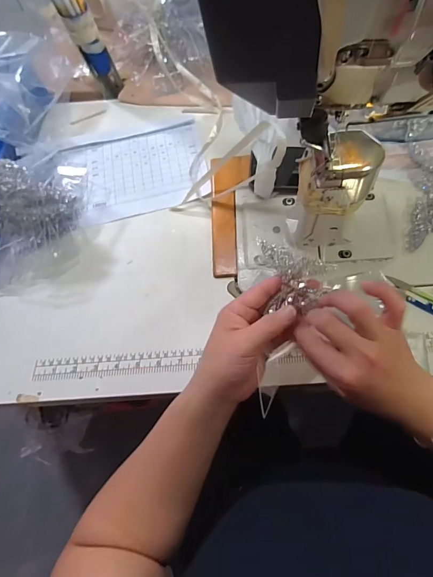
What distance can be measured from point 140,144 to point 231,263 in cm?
28.6

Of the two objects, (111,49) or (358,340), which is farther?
(111,49)

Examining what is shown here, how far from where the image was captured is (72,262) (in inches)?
20.94

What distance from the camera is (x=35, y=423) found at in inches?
39.90

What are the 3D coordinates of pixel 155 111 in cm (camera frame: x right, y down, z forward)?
(-10.6, -32.4, 64.2)

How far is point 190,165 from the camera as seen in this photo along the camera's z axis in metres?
0.570

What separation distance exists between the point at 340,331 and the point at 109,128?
1.859 feet

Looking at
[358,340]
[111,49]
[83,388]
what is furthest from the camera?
[111,49]

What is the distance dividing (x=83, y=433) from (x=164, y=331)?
730mm

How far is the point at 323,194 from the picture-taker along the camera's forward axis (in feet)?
1.084

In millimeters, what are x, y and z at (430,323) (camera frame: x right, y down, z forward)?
(265, 43, 404)

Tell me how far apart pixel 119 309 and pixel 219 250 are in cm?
15.2

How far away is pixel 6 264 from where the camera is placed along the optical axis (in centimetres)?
52.6

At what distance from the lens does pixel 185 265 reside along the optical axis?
49.9cm

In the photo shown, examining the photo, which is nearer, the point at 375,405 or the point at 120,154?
the point at 375,405

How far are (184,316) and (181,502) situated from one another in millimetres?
203

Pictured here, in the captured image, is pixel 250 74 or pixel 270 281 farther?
pixel 270 281

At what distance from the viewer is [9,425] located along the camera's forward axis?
117.8 cm

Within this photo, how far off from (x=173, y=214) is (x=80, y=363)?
0.766 feet

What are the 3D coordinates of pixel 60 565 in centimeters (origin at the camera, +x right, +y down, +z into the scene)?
(-13.0, 23.7, 35.2)

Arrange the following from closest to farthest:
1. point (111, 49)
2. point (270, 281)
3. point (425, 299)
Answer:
point (270, 281) < point (425, 299) < point (111, 49)

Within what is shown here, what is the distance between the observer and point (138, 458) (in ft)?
1.172

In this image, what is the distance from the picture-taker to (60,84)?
2.064 feet
